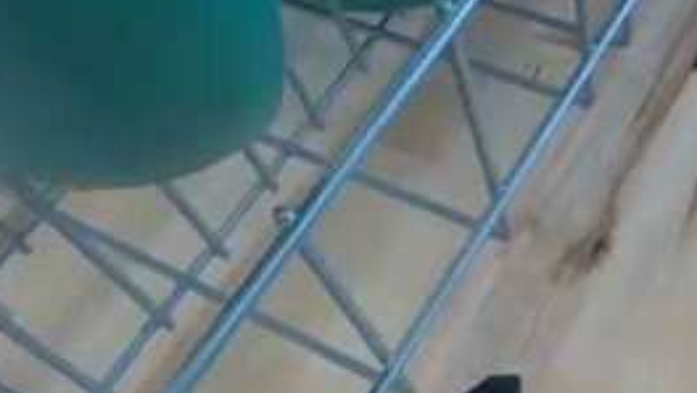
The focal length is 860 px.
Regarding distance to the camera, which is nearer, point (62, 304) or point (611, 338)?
point (611, 338)

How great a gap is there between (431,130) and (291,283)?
93 millimetres

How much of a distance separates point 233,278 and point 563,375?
14.6 cm

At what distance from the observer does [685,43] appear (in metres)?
0.379

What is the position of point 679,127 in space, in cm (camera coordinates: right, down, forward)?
(14.3, -3.1, 35.4)

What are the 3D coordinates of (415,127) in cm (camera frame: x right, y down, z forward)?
(3.2, -3.1, 39.4)

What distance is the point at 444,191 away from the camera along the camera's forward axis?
1.217 ft

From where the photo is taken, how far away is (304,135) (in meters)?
0.403

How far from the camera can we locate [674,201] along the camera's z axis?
0.335 m

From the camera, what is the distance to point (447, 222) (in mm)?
361

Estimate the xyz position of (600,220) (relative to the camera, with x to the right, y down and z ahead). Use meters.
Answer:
(0.103, 0.009, 0.340)

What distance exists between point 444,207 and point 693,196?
0.104 meters

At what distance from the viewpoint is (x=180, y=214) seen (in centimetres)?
40.3

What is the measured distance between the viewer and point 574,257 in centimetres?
33.4

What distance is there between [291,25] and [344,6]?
4.37 inches

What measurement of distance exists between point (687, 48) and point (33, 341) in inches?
12.20

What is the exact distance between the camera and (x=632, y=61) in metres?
0.382

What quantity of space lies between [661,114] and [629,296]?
0.301 feet

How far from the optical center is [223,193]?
1.326 feet
